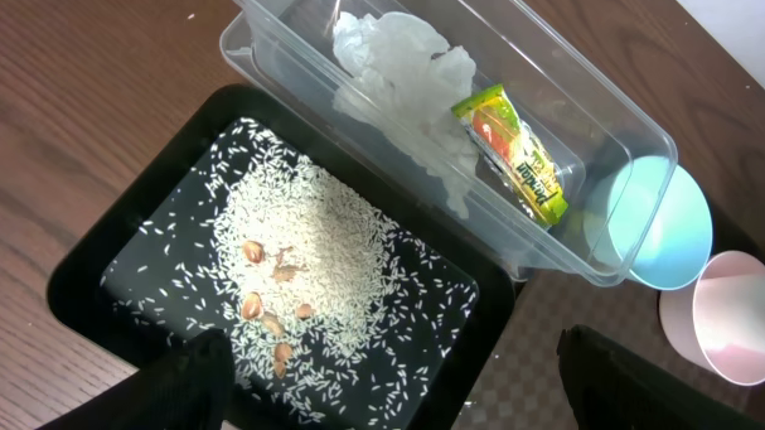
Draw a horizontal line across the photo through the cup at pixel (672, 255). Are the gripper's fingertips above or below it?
Below.
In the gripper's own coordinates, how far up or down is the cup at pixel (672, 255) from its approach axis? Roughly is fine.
14 cm down.
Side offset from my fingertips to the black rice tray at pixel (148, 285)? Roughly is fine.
17 cm to the left.
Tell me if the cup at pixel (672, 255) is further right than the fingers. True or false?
True.
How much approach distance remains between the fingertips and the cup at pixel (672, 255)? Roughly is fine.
25 cm.
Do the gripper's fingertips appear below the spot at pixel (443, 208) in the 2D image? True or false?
True.
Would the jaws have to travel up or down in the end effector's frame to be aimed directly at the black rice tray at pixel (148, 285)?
Down.
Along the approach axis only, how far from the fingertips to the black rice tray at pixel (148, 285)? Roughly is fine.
16 cm.
